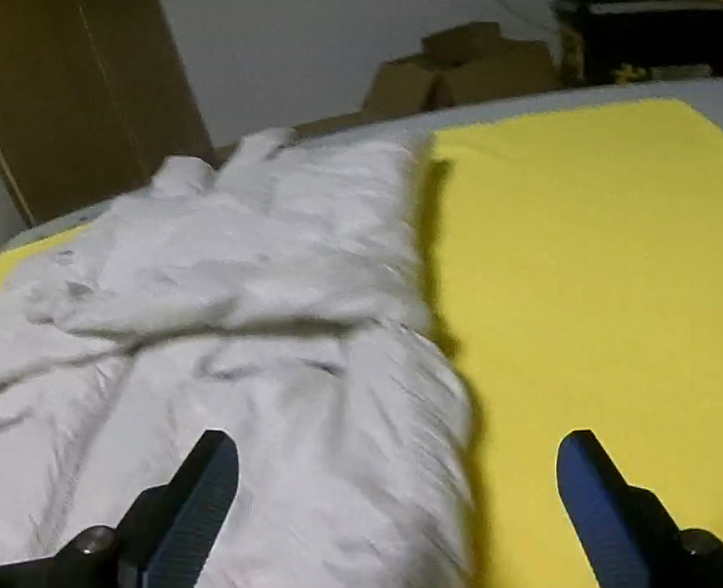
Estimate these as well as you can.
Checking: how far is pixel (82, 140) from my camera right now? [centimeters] 139.6
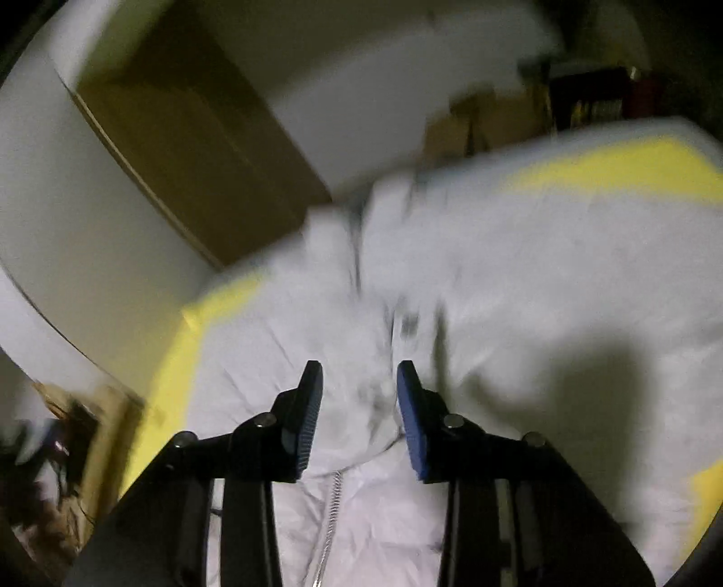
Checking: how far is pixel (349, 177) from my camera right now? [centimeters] 198.2
